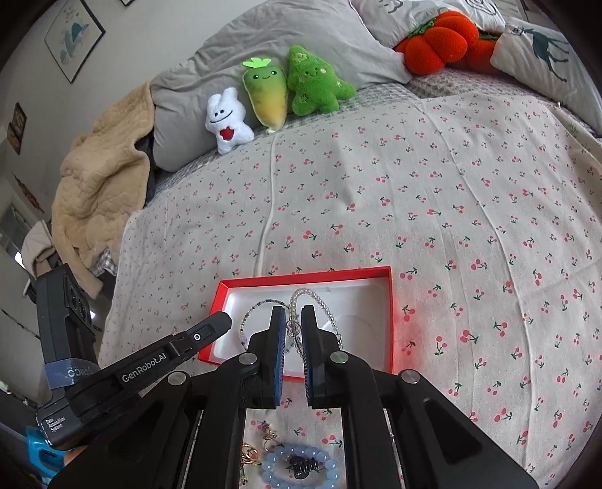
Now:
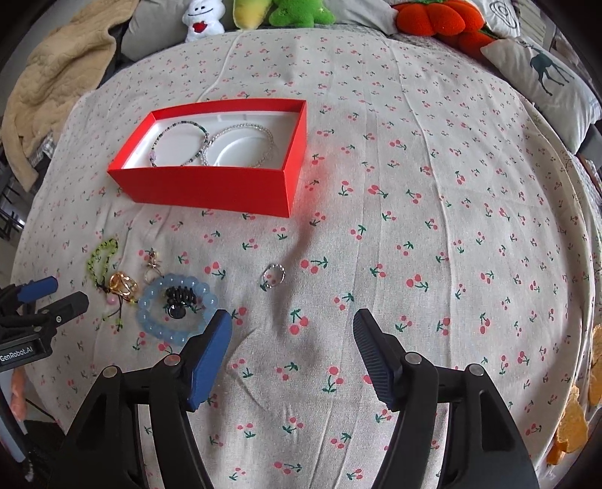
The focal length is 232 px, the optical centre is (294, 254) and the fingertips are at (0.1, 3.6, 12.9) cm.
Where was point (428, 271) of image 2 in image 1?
[513, 401]
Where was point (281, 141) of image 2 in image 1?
[376, 322]
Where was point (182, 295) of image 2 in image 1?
[306, 463]
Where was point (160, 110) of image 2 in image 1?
[232, 278]
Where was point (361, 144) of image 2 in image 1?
[444, 278]
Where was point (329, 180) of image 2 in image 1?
[424, 340]
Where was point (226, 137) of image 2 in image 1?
[317, 317]
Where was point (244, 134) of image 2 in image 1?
[335, 313]
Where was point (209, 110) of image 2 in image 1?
[287, 282]
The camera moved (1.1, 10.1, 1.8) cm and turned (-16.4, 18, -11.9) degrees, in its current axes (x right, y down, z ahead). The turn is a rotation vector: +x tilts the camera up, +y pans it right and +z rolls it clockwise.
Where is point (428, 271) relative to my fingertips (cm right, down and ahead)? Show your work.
Same point in image 1: (513, 401)
Lens distortion: too large to triangulate
Depth by eye ~ 15.6 cm
Right of the camera ~ 10.3 cm
Down from the camera ~ 1.3 cm
From the fingertips = (right, down, depth) - fingertips = (10.3, 1.3, 15.6) - (0.1, 3.6, 12.9) = (10.2, -2.3, 2.7) cm
Would closing now pinch that exact spot? no
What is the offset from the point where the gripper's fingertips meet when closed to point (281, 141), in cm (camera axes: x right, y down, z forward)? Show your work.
Same point in image 1: (376, 322)
Lens distortion: too large to triangulate
Depth by eye ~ 17.5 cm
Right of the camera ~ -1.1 cm
Down from the camera ~ -9.3 cm
From the fingertips = (right, down, depth) - fingertips = (-1.1, -9.3, 17.5) - (0.1, 3.6, 12.9) = (-1.2, -12.9, 4.6) cm
Would closing now pinch that exact spot? no
